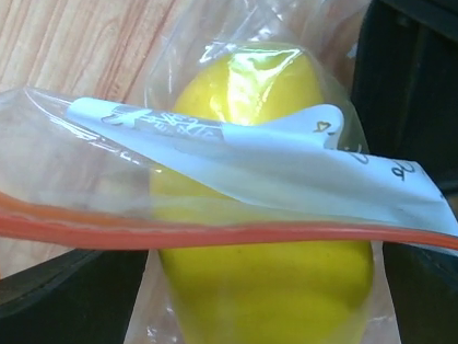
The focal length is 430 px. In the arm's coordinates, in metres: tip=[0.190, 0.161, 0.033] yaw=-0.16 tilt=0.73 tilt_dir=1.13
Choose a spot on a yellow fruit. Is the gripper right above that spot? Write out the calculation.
Yellow fruit: pixel (271, 316)
Spot straight below the gripper: (263, 231)
Error right in the image ≈ -0.006 m
Error up in the image ≈ -0.010 m
Image right, in the arm's axes = (cos(yaw), sin(yaw)) = (cos(-0.16), sin(-0.16)) = (0.987, -0.159)
Image up, in the arm's axes = (-sin(yaw), cos(yaw)) = (0.159, 0.987)
Move = error right × image right + error up × image up = -0.006 × (0.987, -0.159) + (-0.010) × (0.159, 0.987) = (-0.008, -0.009) m
Goal = tip + move = (0.190, 0.161) + (-0.008, -0.009) = (0.182, 0.152) m
Distance to move = √((-0.008)² + (-0.009)²) = 0.012 m
Lined up (within 0.02 m)? 0.012 < 0.02, so yes
